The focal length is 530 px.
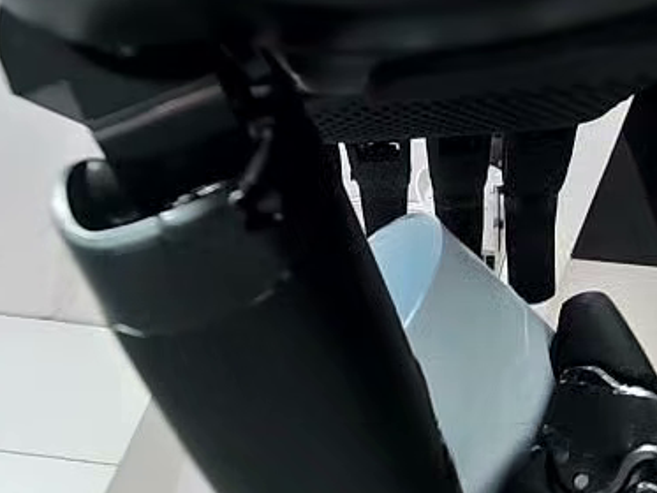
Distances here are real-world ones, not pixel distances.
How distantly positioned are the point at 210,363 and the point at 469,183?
110 millimetres

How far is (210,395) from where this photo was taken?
66 mm

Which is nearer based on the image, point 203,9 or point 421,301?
point 203,9

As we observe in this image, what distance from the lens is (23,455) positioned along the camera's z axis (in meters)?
0.881

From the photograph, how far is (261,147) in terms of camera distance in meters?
0.059

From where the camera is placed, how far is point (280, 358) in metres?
0.063

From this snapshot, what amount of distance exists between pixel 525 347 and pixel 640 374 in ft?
0.092

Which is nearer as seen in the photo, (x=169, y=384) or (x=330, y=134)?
(x=169, y=384)

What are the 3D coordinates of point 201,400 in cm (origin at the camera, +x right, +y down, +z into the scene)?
(-1.6, 1.9, 6.7)

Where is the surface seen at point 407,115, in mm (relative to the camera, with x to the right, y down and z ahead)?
(12, -19, 79)

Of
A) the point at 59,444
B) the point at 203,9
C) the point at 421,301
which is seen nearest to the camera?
the point at 203,9

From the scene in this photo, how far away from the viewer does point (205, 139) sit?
5.8cm

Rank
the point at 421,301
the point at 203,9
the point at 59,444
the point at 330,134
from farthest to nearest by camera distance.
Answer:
the point at 59,444, the point at 421,301, the point at 330,134, the point at 203,9

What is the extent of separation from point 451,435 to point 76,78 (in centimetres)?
9.2

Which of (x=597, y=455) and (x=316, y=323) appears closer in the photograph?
(x=316, y=323)

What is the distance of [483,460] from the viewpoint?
4.46 inches

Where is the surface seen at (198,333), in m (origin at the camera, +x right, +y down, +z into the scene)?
(-0.015, 0.010, 0.063)

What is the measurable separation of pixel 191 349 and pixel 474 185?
0.367 feet

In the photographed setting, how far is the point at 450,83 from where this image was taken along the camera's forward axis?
6.1cm

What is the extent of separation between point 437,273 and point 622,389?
2.04 inches

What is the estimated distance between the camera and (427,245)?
0.420ft

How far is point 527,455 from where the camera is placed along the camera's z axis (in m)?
0.118
